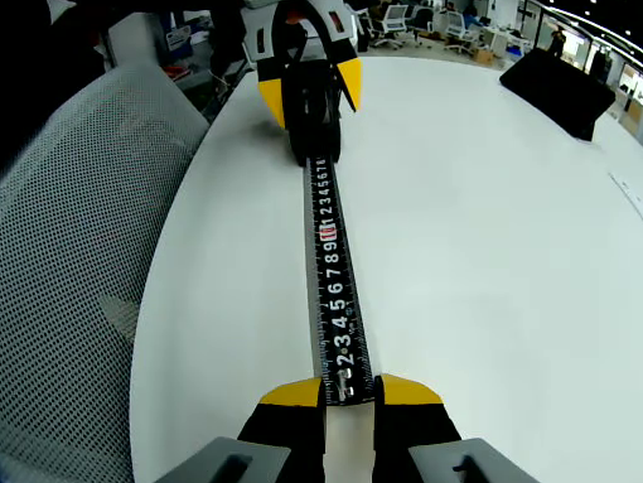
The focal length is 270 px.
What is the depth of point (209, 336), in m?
0.14
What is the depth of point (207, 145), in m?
0.27
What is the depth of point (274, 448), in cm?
5.2
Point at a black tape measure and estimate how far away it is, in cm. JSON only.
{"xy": [346, 372], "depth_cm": 11.7}
